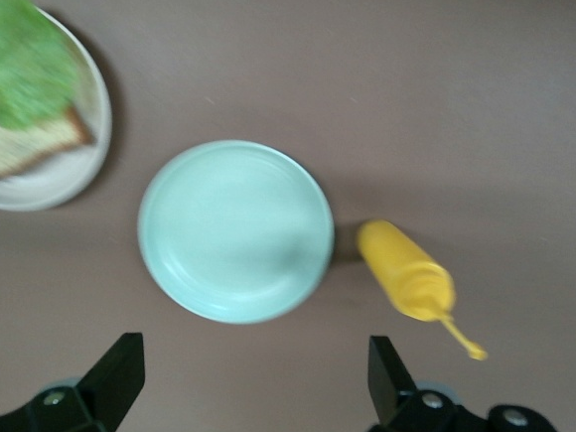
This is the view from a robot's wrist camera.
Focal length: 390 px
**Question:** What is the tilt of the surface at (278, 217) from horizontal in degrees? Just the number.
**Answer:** 3

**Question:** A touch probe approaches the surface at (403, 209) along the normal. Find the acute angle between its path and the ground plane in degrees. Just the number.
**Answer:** 90

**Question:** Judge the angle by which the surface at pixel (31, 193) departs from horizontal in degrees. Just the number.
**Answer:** 33

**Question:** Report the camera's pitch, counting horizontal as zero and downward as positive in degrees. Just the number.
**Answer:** 75

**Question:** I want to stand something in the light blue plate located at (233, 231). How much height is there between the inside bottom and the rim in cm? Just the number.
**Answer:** 2

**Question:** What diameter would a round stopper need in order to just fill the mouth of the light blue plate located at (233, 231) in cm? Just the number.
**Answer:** 19

